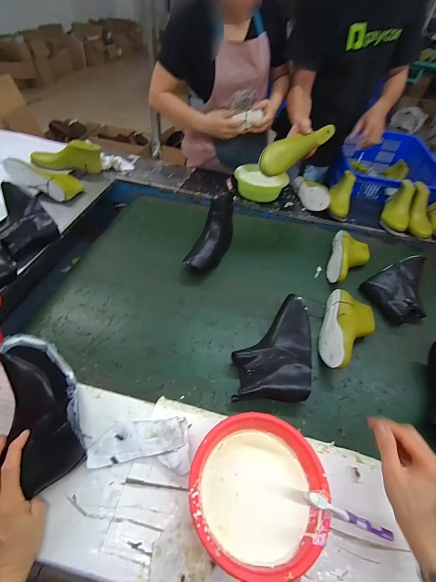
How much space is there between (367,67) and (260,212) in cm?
63.0

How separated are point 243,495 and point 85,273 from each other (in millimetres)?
652

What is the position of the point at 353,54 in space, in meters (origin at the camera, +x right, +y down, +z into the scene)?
(0.453, -0.788, 0.955)

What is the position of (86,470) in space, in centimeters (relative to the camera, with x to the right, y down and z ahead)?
(-20.6, 28.0, 44.7)

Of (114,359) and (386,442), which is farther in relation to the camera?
(114,359)

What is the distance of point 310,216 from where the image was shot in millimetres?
1030

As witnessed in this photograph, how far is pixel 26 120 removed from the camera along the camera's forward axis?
185.7cm

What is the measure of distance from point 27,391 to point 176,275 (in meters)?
0.465

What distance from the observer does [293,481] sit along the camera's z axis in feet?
1.419

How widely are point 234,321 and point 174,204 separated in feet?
1.898

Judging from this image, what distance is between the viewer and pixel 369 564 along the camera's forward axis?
40.9 cm

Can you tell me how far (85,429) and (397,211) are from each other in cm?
110.8

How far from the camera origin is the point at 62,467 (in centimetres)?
42.2

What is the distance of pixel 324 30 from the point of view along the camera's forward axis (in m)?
0.912

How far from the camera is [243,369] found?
2.004ft

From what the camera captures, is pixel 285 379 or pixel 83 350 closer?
pixel 285 379

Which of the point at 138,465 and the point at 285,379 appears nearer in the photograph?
the point at 138,465

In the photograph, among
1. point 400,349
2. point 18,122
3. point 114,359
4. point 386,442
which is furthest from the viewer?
point 18,122

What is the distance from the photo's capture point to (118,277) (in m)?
0.789

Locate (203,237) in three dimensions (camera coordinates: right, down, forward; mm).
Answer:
(-43, -152, 820)

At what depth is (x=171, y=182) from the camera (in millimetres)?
1093

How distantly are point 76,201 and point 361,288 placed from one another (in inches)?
36.52

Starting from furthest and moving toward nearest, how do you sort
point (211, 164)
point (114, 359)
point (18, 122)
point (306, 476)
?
point (18, 122) > point (211, 164) > point (114, 359) > point (306, 476)
